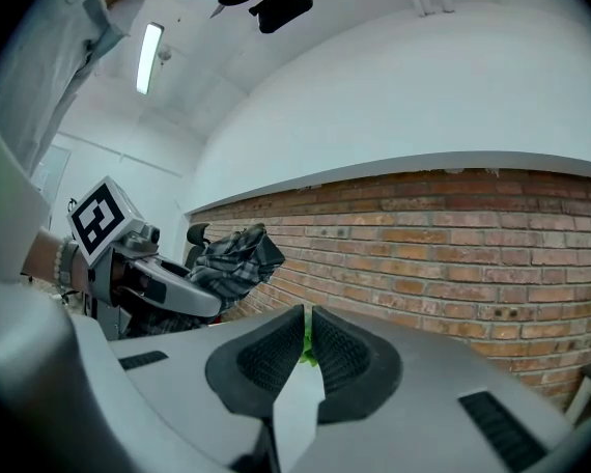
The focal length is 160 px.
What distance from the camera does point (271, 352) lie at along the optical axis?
2.73 inches

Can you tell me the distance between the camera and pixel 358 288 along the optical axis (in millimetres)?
580

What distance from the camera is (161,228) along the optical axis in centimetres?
250.4

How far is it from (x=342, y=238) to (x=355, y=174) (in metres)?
0.28

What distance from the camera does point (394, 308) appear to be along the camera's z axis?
47.5 centimetres

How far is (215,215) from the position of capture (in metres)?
1.85

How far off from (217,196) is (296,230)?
1.08 meters

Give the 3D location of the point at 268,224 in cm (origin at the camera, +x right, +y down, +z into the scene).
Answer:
(-18.6, -8.0, 105.1)

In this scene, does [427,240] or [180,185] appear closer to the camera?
[427,240]

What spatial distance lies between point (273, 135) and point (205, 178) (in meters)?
1.56

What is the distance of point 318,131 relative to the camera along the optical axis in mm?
689

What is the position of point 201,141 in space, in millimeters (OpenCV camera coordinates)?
(-2211, -2151, 2985)

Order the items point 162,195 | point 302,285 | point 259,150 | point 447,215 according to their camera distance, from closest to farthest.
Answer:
point 447,215 → point 302,285 → point 259,150 → point 162,195

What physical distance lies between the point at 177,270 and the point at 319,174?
632 millimetres

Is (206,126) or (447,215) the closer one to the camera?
(447,215)

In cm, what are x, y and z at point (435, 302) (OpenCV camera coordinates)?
(45.5, 22.6, 38.6)

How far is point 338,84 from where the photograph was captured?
662 millimetres

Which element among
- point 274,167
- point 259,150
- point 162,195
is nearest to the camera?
point 274,167

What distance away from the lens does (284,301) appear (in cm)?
82.9

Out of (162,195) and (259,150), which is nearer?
(259,150)

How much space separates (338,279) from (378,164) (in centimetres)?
48.8

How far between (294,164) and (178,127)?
3802 mm

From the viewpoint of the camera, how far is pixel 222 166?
1614 mm
